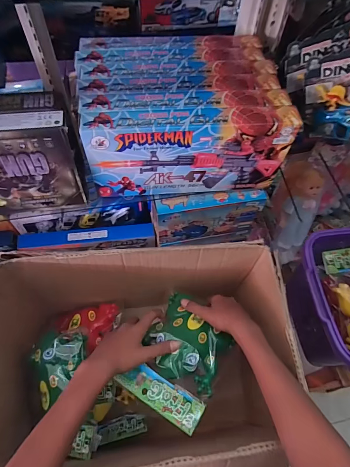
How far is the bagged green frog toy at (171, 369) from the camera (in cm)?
52.6
